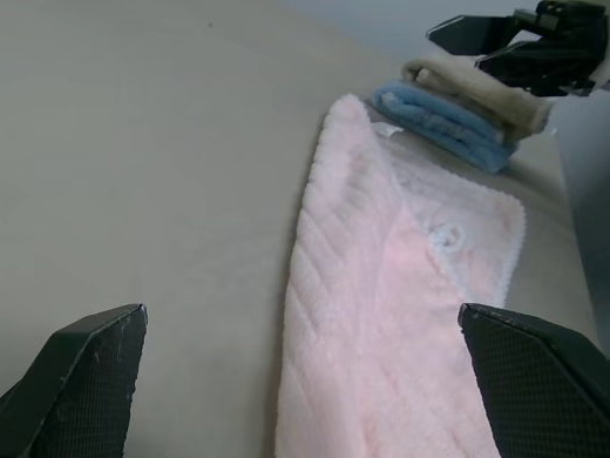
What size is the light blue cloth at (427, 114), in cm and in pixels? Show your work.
Physical size ≈ 14.6 cm
Endpoints: (379, 88), (508, 158)
Size in the image = √((508 - 379)² + (158 - 88)²) = 147 px
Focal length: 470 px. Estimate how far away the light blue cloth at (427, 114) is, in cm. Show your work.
Depth = focal length × physical size / size in the image = 470 × 14.6 / 147 = 46.7 cm
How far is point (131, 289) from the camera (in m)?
0.20
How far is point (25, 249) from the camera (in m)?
0.20
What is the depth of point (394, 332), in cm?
23.2
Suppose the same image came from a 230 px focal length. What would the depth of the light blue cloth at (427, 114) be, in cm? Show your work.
Depth = focal length × physical size / size in the image = 230 × 14.6 / 147 = 22.8 cm
